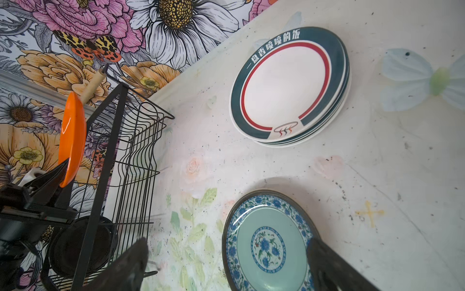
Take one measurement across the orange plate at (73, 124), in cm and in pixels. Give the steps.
Physical size ≈ 13.5 cm
Edges: (66, 184), (78, 97)
Apparent size = √((78 − 66)² + (184 − 97)²) = 88 px
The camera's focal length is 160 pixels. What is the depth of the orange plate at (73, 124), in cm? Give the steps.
Depth = focal length × physical size / apparent size = 160 × 13.5 / 88 = 24.5 cm
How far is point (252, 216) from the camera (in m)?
0.26
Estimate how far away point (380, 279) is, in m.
0.17
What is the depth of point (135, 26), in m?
0.43
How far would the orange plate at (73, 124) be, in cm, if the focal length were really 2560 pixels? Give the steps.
Depth = focal length × physical size / apparent size = 2560 × 13.5 / 88 = 392.7 cm
